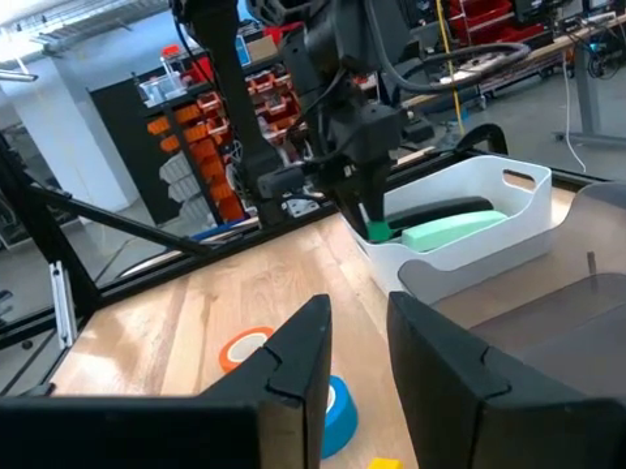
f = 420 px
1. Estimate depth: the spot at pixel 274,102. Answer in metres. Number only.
2.50
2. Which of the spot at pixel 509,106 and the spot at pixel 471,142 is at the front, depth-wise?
spot at pixel 471,142
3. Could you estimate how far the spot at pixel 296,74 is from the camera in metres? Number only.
0.40
